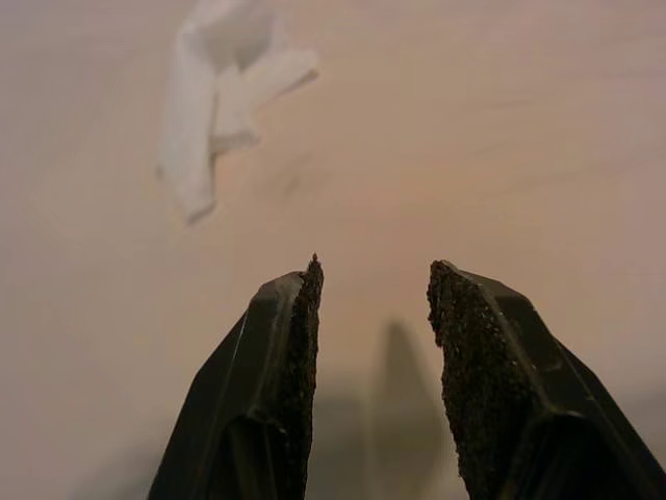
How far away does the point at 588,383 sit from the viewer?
0.061 meters

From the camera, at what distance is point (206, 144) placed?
187mm

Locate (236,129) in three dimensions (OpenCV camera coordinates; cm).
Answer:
(-4.4, -5.3, 19.1)

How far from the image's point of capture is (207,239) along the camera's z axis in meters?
0.165

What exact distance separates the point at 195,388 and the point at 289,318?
0.018 m

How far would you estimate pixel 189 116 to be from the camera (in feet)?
0.648

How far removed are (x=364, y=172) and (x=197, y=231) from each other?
72 mm

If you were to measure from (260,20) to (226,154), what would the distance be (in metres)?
0.104

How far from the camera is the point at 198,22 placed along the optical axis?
24.1 centimetres

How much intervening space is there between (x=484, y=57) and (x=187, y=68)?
0.500ft

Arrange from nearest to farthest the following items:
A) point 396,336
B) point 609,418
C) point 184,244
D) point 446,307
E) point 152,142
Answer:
point 609,418
point 446,307
point 396,336
point 184,244
point 152,142

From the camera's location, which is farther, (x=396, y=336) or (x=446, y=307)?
(x=396, y=336)

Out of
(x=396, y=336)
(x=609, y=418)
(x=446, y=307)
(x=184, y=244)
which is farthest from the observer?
(x=184, y=244)

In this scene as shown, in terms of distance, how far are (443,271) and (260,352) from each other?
0.174ft

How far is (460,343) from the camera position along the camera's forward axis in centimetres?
8.4

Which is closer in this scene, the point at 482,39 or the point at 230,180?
the point at 230,180

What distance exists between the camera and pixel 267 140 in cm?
18.9

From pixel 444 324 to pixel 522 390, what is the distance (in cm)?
4.0

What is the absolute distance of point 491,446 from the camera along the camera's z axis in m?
0.068

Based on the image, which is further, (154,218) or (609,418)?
(154,218)

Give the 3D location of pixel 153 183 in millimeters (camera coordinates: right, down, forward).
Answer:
(-78, -27, 181)

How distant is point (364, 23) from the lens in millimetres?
235

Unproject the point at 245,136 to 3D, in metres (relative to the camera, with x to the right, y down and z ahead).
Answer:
(-0.040, -0.050, 0.190)
